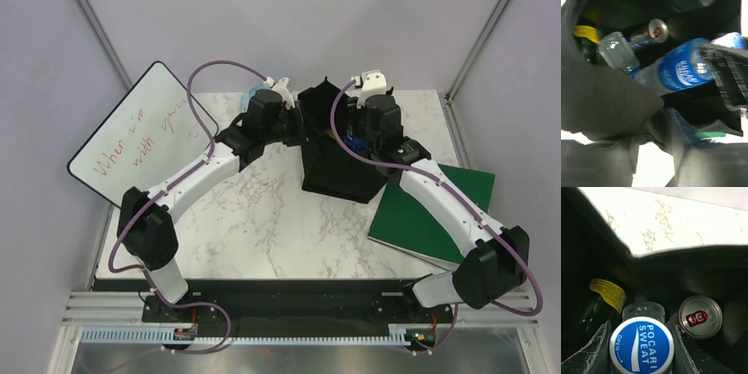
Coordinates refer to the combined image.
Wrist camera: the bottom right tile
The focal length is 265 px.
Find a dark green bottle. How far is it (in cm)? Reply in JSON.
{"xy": [606, 294], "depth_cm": 37.2}
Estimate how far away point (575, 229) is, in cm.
26.2
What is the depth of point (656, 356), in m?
0.12
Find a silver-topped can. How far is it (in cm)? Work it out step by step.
Position in the image: (700, 316)
Edge pixels: (684, 300), (716, 332)
Span in pixels = √((716 − 684)² + (332 − 300)²) = 45 px
Physical span ≈ 5.1 cm
Distance = focal length × physical span / span in pixels = 265 × 5.1 / 45 = 30.0 cm
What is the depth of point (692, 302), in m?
0.31
